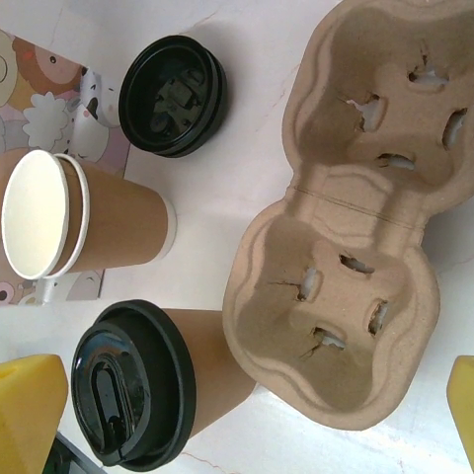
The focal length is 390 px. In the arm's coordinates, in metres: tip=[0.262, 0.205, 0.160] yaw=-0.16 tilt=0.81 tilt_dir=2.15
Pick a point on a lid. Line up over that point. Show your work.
Lid: at (173, 93)
Going straight down, the gripper lands at: (384, 330)
Offset right in the picture: about -0.169 m
Offset up in the picture: about 0.167 m
Picture right, in the arm's axes = (cos(yaw), sin(yaw)) = (cos(-0.16), sin(-0.16)) = (0.987, -0.159)
Picture up, in the arm's axes = (-sin(yaw), cos(yaw)) = (0.159, 0.987)
Move = offset right * picture right + offset up * picture up = -0.169 * (0.987, -0.159) + 0.167 * (0.159, 0.987) = (-0.140, 0.192) m
Goal = tip + move = (0.262, 0.205) + (-0.140, 0.192) = (0.122, 0.397) m
Distance to move = sqrt((-0.140)^2 + 0.192^2) = 0.238 m
Lined up already (within 0.02 m)? 0.238 >= 0.02, so no
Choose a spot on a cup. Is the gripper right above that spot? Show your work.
Cup: at (72, 217)
Going straight down, the gripper lands at: (384, 330)
Offset right in the picture: about -0.178 m
Offset up in the picture: about 0.059 m
Picture right, in the arm's axes = (cos(yaw), sin(yaw)) = (cos(-0.16), sin(-0.16)) = (0.987, -0.159)
Picture up, in the arm's axes = (-sin(yaw), cos(yaw)) = (0.159, 0.987)
Move = offset right * picture right + offset up * picture up = -0.178 * (0.987, -0.159) + 0.059 * (0.159, 0.987) = (-0.166, 0.087) m
Goal = tip + move = (0.262, 0.205) + (-0.166, 0.087) = (0.096, 0.292) m
Distance to move = sqrt((-0.166)^2 + 0.087^2) = 0.187 m
Lined up (within 0.02 m)? 0.187 >= 0.02, so no
